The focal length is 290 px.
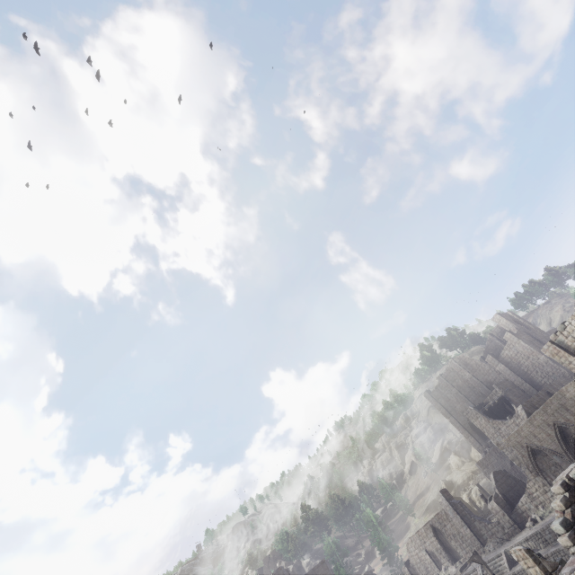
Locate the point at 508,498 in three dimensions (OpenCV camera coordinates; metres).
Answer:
(24.59, 23.39, 31.92)

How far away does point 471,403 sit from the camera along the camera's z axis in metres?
50.8

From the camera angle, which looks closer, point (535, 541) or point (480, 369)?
point (535, 541)

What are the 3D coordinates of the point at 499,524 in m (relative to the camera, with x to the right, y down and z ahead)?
(22.61, 25.19, 30.59)

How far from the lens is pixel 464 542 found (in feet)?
111

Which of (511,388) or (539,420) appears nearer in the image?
(539,420)

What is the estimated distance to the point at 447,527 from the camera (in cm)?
3538

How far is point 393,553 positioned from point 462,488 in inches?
1058

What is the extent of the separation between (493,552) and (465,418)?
2536 cm

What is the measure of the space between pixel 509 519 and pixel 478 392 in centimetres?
2366

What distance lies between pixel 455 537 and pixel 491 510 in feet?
24.2

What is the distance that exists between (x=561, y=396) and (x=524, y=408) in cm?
649

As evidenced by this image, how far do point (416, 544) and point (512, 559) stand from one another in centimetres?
1607

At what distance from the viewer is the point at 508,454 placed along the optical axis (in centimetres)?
3853

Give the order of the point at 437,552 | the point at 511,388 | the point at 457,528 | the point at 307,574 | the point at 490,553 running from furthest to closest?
the point at 307,574 > the point at 511,388 > the point at 437,552 > the point at 457,528 > the point at 490,553

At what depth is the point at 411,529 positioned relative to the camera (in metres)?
74.0

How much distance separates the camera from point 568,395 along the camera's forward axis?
958 inches

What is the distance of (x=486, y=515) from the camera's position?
154 feet

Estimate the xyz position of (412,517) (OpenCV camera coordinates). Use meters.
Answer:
(32.12, 58.83, 73.69)

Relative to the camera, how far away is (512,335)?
45188 millimetres

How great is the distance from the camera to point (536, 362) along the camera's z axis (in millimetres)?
43094

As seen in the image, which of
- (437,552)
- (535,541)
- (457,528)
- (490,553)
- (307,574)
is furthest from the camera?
(307,574)

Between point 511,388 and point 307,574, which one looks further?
point 307,574
